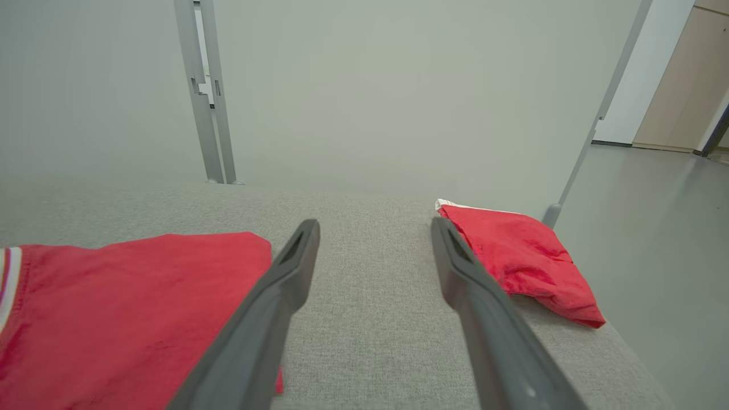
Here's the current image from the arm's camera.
Who is nearer to the camera, the garment at pixel (126, 308) or the spot at pixel (171, 242)?
[A] the garment at pixel (126, 308)
[B] the spot at pixel (171, 242)
Answer: A
Who is nearer to the camera, the spot at pixel (306, 60) or the red cloth at pixel (518, 257)?
[A] the red cloth at pixel (518, 257)
[B] the spot at pixel (306, 60)
Answer: A
Who is nearer to the camera, the spot at pixel (197, 281) or the spot at pixel (548, 318)?
[A] the spot at pixel (548, 318)
[B] the spot at pixel (197, 281)
Answer: B
